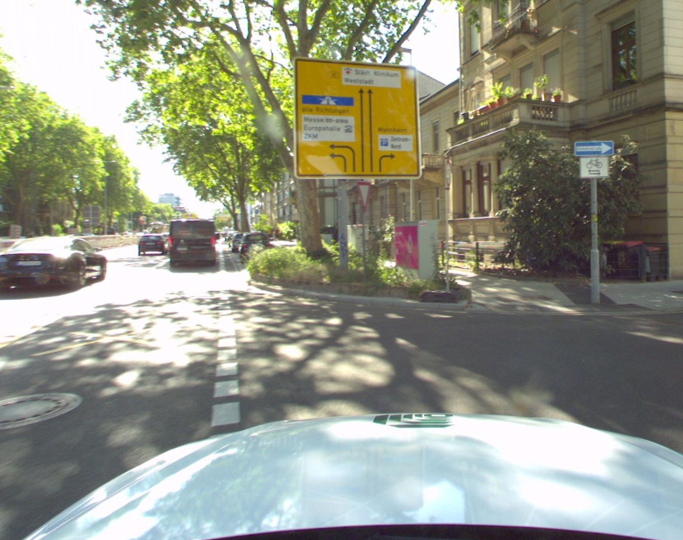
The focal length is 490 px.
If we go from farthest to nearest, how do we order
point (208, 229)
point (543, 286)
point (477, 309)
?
point (208, 229), point (543, 286), point (477, 309)

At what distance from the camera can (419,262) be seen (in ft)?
37.3

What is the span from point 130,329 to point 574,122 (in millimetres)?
14199

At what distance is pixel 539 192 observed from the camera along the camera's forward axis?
1327cm

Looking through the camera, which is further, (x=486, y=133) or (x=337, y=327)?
(x=486, y=133)

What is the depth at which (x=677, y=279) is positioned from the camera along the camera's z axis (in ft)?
40.0

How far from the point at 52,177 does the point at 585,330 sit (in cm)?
8009

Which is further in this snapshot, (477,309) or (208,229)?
(208,229)

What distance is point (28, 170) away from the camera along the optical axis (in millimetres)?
67304

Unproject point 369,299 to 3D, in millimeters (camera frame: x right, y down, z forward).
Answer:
(658, 619, 10718)

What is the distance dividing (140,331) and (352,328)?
3257 mm

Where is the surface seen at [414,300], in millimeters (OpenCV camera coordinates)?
(1618, 632, 10371)

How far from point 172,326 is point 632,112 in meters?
13.2

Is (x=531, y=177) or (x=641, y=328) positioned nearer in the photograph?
(x=641, y=328)

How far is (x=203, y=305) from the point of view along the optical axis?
10767 mm

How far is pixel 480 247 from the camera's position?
58.1 feet

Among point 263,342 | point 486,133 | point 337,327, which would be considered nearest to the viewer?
point 263,342

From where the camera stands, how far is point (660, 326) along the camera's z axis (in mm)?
7419

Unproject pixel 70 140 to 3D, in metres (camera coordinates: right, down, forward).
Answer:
(-33.42, -16.28, 65.00)

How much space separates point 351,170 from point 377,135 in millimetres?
1196

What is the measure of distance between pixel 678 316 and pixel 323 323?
6.43 meters

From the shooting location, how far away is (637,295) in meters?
10.4

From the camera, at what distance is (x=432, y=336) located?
273 inches
